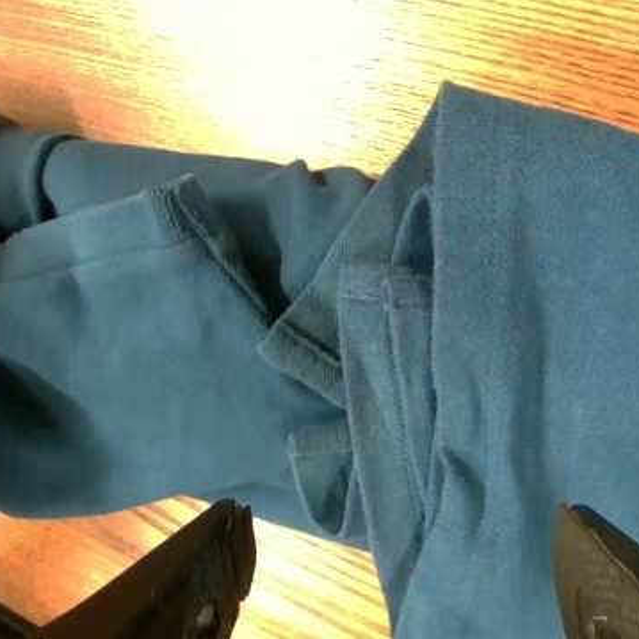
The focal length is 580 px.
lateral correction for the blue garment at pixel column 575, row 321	2.0 inches to the right
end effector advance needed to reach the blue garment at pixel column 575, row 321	3.3 inches
